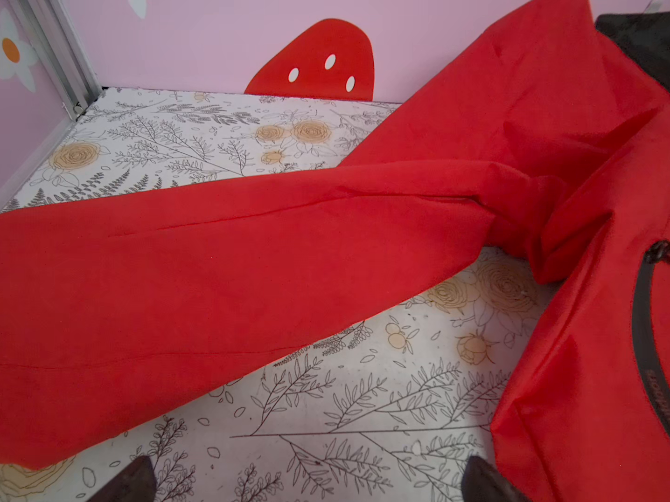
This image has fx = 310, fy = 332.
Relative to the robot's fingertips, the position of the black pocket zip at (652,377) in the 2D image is higher.
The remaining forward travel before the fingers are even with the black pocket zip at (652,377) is 0.06 meters.
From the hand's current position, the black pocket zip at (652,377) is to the right.
